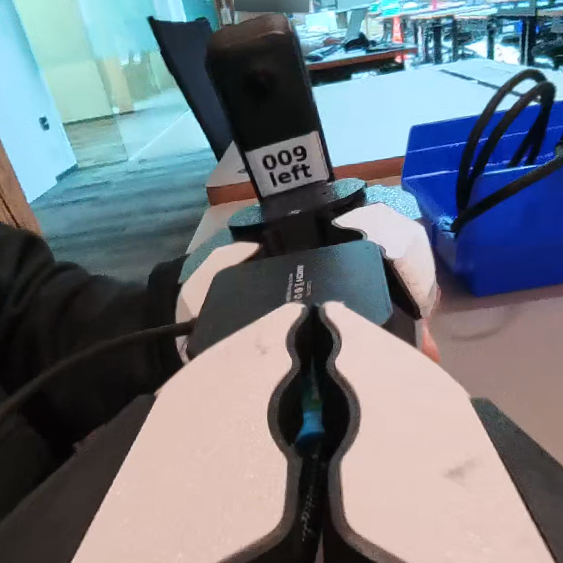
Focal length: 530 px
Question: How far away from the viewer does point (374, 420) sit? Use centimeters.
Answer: 8.7 cm or so.

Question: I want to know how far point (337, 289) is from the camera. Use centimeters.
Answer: About 16.4 cm.

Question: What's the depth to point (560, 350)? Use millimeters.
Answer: It's about 340 mm away.

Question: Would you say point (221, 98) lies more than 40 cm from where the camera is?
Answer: No

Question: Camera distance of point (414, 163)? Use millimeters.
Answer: I'd estimate 568 mm.

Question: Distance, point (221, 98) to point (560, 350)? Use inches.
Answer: About 10.3 in.

